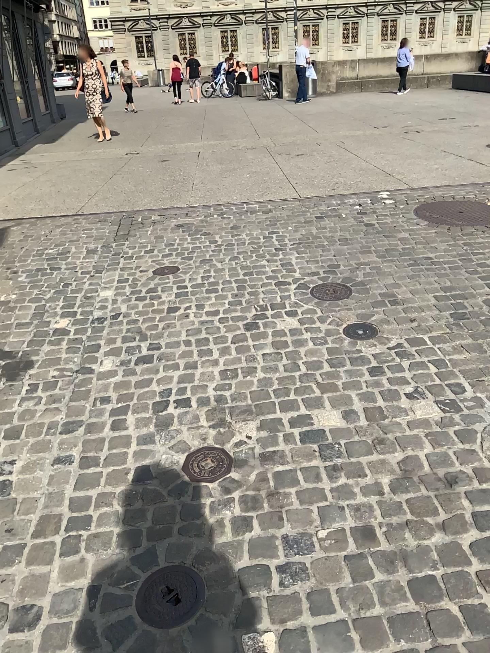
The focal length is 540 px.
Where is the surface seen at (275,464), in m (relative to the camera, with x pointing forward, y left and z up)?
(2.09, -0.12, -0.56)

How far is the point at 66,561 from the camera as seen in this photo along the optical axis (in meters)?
1.77

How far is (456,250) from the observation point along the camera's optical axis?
3.76 m

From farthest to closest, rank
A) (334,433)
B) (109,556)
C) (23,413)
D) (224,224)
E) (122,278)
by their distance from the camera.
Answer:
1. (224,224)
2. (122,278)
3. (23,413)
4. (334,433)
5. (109,556)

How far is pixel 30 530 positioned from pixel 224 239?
285cm

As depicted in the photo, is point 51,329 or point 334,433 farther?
point 51,329

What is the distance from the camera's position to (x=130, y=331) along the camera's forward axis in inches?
122

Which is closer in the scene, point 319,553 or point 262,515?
point 319,553

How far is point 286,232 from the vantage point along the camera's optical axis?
4352 millimetres

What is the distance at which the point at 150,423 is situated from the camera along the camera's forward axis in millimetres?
2365

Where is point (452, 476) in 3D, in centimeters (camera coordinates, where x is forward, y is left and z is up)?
(196, -75, -57)

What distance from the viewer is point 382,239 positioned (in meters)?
4.04

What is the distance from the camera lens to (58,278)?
149 inches

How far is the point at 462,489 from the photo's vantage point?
6.26 ft

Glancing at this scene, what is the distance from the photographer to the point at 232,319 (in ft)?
10.3

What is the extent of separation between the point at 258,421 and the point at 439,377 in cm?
87

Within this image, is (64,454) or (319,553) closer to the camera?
(319,553)

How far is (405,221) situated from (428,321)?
1.61 meters

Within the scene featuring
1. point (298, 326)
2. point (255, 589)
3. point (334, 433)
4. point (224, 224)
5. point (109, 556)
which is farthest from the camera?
point (224, 224)

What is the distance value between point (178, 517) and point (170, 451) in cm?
35

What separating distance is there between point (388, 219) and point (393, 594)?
10.9ft

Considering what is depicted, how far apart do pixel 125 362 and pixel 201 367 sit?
0.41 metres

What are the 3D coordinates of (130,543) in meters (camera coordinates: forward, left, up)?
(1.81, 0.38, -0.75)
